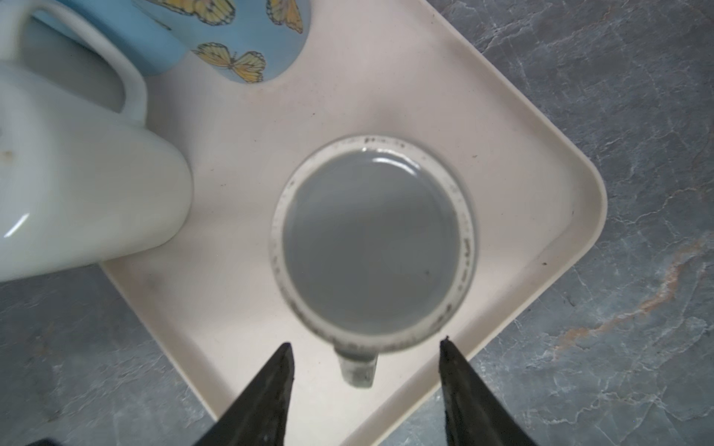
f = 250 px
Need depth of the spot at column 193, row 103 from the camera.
18.8cm or so.
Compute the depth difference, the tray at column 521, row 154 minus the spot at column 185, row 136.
About -3.4cm.
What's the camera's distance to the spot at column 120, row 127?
I'd say 14.0cm.
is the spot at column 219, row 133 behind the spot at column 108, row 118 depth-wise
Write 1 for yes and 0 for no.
1
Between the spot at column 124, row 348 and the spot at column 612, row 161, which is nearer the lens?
Looks like the spot at column 612, row 161.
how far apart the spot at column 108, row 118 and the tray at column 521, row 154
approx 23.6cm
